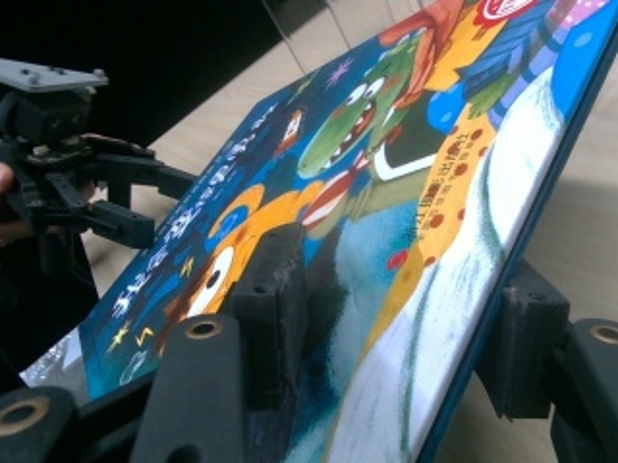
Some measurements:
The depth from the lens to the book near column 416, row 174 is 11 cm.
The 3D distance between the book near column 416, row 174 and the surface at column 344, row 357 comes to 5 cm.
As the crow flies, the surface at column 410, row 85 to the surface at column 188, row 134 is 43 cm.
